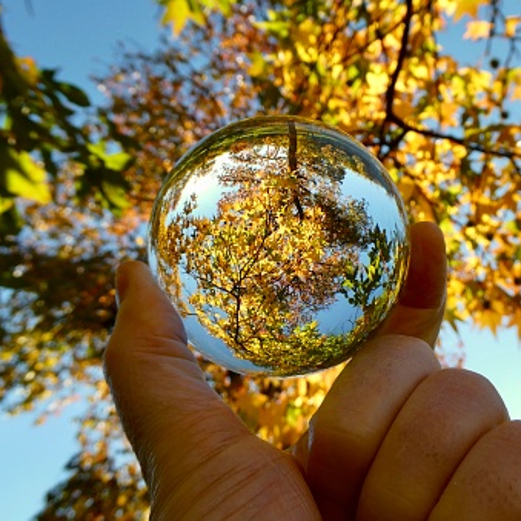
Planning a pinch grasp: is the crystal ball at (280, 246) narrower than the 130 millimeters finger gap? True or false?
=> True
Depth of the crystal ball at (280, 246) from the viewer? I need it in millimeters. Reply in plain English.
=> I'd estimate 216 millimeters.
